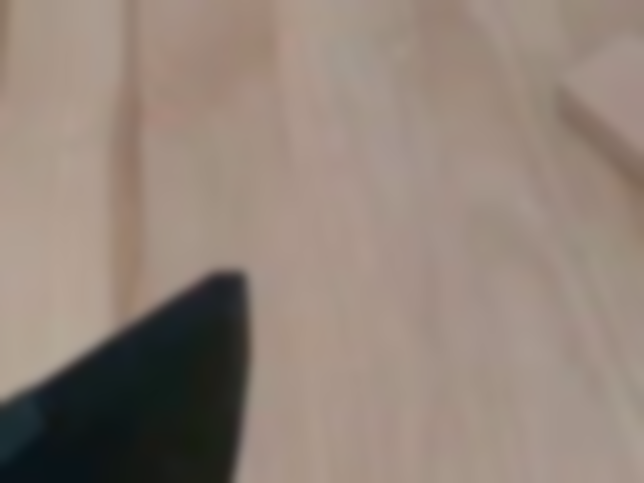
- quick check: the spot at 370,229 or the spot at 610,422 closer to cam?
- the spot at 610,422
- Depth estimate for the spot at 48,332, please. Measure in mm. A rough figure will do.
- ~275 mm
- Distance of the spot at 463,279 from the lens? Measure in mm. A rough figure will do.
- ~261 mm
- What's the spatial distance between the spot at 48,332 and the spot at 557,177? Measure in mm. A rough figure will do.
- ~151 mm
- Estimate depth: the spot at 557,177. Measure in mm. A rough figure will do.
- ~271 mm
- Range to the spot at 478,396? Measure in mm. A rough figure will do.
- ~246 mm
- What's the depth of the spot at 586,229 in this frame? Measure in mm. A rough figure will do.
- ~261 mm
